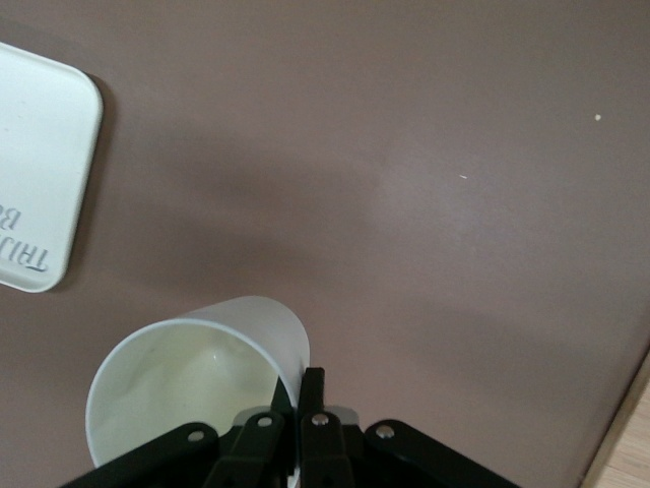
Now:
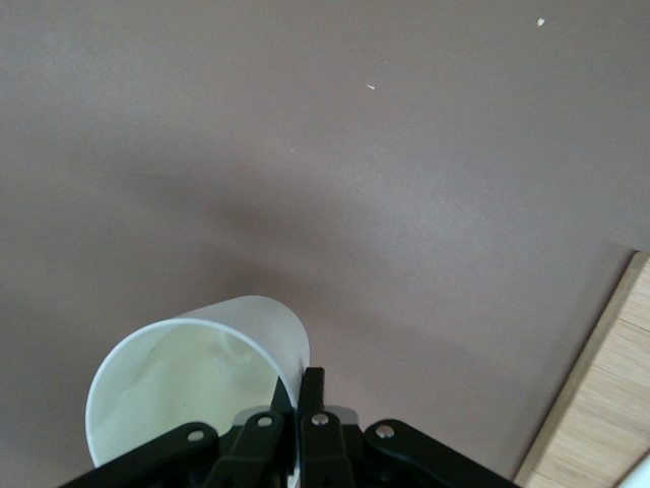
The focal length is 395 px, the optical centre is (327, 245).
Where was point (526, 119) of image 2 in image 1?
[589, 195]
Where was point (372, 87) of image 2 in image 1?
[466, 178]
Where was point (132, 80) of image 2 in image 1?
[273, 184]
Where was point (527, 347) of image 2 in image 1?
[594, 369]
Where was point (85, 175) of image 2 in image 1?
[238, 259]
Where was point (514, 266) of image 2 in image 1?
[582, 308]
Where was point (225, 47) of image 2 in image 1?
[347, 153]
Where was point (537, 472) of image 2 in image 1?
[608, 465]
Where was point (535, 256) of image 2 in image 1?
[599, 300]
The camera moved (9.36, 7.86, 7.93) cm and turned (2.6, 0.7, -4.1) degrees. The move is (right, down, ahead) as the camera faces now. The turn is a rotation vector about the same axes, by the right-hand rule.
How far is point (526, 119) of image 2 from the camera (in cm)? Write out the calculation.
In image 1: (589, 195)
Lens distortion: small
With the camera's turn undone = (589, 195) rotated by (-2.6, -0.7, 4.1) degrees = (583, 232)
Disparity in y = 232 - 119 = 113 px
Pixels from centre = 232 - 245 = -13 px
Depth = (focal length · move down - pixels from centre · move ahead) / disparity = (395 · 7.86 - (-13) · 7.93) / 113 = (3104.7 - (-103.09)) / 113 = 3207.79 / 113 = 28.4 cm
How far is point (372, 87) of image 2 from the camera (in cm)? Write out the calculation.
In image 1: (466, 178)
Lens distortion: small
With the camera's turn undone = (466, 178) rotated by (-2.6, -0.7, 4.1) degrees = (464, 206)
Disparity in y = 206 - 87 = 119 px
Pixels from centre = 206 - 245 = -39 px
Depth = (focal length · move down - pixels from centre · move ahead) / disparity = (395 · 7.86 - (-39) · 7.93) / 119 = (3104.7 - (-309.27)) / 119 = 3413.97 / 119 = 28.7 cm
